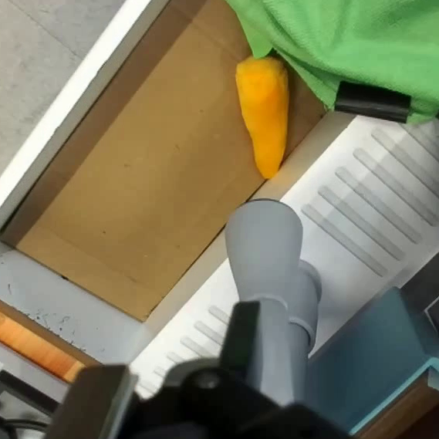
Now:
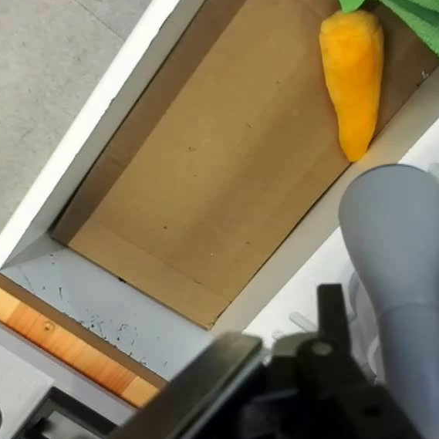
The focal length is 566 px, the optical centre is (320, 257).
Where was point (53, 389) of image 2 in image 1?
[3, 372]
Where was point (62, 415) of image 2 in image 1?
[11, 394]
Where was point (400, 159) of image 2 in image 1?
[294, 183]
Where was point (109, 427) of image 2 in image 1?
[53, 405]
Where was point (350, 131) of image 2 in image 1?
[263, 154]
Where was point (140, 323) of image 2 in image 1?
[80, 316]
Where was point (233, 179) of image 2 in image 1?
[163, 191]
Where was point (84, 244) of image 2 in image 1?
[31, 246]
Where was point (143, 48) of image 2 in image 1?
[82, 88]
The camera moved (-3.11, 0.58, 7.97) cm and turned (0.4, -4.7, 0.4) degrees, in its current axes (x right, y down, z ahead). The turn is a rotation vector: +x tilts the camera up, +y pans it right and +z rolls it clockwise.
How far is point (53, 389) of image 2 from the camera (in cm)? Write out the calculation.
In image 1: (3, 372)
Lens distortion: small
With the camera's turn undone = (3, 372) rotated by (-0.4, 4.7, -0.4) degrees = (62, 373)
Parallax in y = 373 - 389 = -16 px
Pixels from centre = 373 - 257 = 116 px
Depth = (focal length · move down - pixels from centre · move ahead) / parallax = (566 · 0.58 - 116 · 7.97) / (-16) = (328.28 - 924.52) / (-16) = -596.24 / (-16) = 37.3 cm
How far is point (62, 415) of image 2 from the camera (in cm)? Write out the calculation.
In image 1: (11, 394)
Lens distortion: small
With the camera's turn undone = (11, 394) rotated by (-0.4, 4.7, -0.4) degrees = (69, 395)
Parallax in y = 395 - 415 = -20 px
Pixels from centre = 395 - 257 = 138 px
Depth = (focal length · move down - pixels from centre · move ahead) / parallax = (566 · 0.58 - 138 · 7.97) / (-20) = (328.28 - 1099.86) / (-20) = -771.58 / (-20) = 38.6 cm
